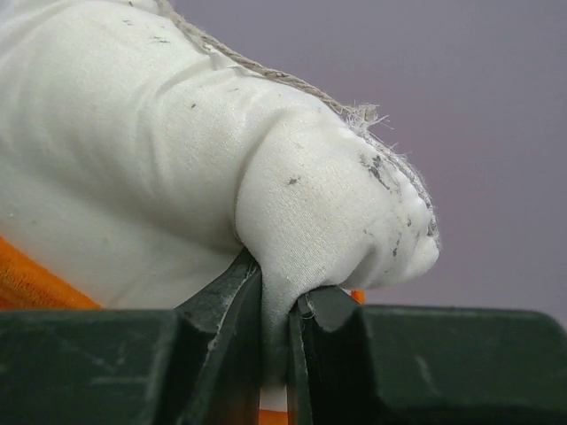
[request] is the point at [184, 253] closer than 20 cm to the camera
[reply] yes
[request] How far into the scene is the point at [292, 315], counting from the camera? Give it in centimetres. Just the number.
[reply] 9.2
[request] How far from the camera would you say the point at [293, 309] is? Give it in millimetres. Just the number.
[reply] 92
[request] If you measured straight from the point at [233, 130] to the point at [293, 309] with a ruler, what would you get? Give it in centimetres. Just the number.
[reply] 5.8
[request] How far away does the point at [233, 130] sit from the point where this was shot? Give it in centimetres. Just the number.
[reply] 11.1
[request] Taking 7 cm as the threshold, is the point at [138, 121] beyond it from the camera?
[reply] yes
